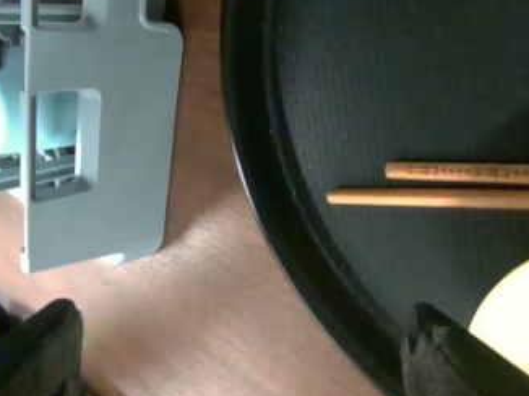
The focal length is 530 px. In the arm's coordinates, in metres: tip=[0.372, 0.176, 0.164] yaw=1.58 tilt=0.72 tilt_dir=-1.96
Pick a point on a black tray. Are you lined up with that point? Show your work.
Black tray: pixel (396, 60)
Going straight down, the gripper lands at: (486, 167)
Offset right in the picture ≈ -0.043 m
Offset up in the picture ≈ 0.042 m
Picture right, in the arm's axes = (cos(yaw), sin(yaw)) = (cos(1.58), sin(1.58)) = (-0.009, 1.000)
Picture up, in the arm's axes = (-sin(yaw), cos(yaw)) = (-1.000, -0.009)
Move = offset right * picture right + offset up * picture up = -0.043 * (-0.009, 1.000) + 0.042 * (-1.000, -0.009) = (-0.042, -0.043) m
Goal = tip + move = (0.372, 0.176) + (-0.042, -0.043) = (0.330, 0.133) m
Length of the move = sqrt((-0.042)^2 + (-0.043)^2) = 0.060 m
Lined up (within 0.02 m)? 0.060 >= 0.02, so no
